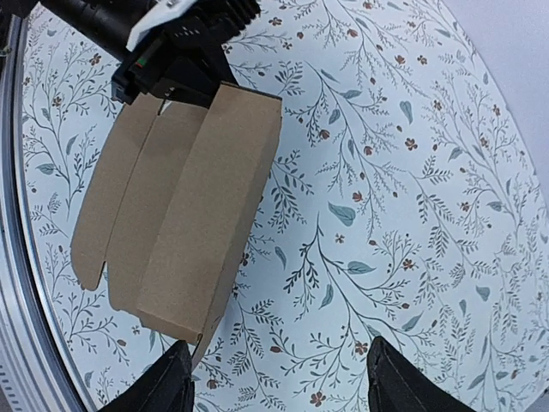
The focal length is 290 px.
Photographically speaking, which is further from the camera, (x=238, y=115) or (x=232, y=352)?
(x=232, y=352)

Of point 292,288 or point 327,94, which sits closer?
point 292,288

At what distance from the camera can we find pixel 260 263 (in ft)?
0.95

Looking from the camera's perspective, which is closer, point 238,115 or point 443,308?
point 238,115

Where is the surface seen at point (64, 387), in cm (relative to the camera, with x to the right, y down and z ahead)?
(-26.3, 22.8, 24.7)

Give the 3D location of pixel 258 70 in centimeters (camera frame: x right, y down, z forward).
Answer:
(-2.1, -15.8, 32.2)

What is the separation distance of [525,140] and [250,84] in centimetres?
43.2

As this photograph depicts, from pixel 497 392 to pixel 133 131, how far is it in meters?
0.60

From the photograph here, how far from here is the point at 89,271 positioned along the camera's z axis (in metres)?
0.27

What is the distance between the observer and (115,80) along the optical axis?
0.537 ft

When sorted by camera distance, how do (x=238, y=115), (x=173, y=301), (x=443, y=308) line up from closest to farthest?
1. (x=173, y=301)
2. (x=238, y=115)
3. (x=443, y=308)

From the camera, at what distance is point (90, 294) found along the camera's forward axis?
0.27m

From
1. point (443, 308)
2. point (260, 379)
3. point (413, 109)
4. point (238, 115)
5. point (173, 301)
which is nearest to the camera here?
point (173, 301)

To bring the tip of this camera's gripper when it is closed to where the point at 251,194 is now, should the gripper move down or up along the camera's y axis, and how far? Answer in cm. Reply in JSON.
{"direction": "up", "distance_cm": 6.0}

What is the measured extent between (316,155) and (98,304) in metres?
0.29

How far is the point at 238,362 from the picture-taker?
10.73 inches

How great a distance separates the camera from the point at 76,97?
0.986 ft

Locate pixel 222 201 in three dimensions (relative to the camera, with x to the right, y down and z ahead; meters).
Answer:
(-0.035, -0.002, 0.189)

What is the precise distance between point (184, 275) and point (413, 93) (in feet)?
1.12

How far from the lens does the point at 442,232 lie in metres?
0.31

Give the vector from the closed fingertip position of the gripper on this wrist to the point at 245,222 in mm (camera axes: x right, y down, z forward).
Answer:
(-23, -39, 119)

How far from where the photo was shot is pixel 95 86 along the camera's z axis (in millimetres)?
305

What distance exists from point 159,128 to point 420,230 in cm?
31.3

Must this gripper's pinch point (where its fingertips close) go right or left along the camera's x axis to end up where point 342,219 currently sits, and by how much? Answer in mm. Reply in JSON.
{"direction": "right", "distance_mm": 69}

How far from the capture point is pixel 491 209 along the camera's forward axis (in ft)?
1.05

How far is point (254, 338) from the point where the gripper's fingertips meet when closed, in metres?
0.20

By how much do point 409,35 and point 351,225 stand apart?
0.30m
